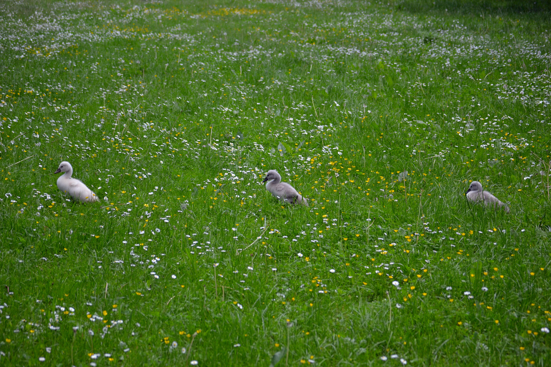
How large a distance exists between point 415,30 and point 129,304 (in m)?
30.4

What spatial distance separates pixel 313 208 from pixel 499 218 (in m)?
2.97

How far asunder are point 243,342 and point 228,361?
37 cm

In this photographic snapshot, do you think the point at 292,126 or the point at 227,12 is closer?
the point at 292,126

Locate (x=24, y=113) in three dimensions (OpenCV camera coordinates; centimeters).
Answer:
(-601, -168, 1769)

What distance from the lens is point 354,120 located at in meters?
19.3

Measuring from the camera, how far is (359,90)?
915 inches

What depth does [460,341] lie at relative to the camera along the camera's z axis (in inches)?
288

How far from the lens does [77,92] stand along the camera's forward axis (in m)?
20.9

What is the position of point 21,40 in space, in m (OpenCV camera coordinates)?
(-9.90, -5.57, 28.77)

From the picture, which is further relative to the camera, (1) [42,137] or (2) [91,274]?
(1) [42,137]

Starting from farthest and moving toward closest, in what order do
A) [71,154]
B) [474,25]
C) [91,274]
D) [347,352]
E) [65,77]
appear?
[474,25] → [65,77] → [71,154] → [91,274] → [347,352]

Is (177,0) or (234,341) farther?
(177,0)

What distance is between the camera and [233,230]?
10.7 m

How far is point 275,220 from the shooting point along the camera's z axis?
11914 mm

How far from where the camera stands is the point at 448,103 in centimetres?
2087

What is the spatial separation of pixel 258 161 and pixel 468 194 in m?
5.36

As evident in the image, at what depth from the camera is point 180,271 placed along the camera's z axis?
30.5 feet

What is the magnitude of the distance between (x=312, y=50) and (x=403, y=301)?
23491 mm

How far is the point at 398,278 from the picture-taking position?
9.17 metres

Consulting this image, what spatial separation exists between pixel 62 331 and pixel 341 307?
307 centimetres

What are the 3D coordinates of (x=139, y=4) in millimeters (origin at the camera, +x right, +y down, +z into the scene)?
(-9166, -12080, 49844)

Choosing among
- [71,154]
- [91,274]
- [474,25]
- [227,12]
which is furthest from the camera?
[227,12]
